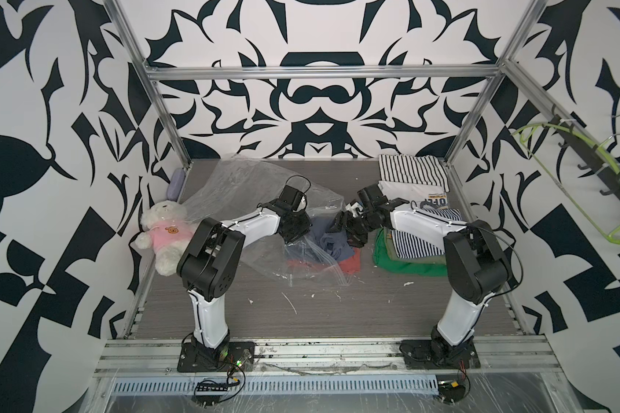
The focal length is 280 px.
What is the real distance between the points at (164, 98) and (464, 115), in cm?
116.5
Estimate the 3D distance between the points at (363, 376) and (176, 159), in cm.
106.6
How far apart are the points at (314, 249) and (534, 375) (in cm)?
66.3
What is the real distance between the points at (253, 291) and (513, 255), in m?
0.849
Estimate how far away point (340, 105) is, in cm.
107.2
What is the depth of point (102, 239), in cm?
79.3
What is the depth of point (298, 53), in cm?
92.5
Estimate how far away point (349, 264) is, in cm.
90.3
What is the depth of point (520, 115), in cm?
87.7
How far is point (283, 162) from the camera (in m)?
1.251
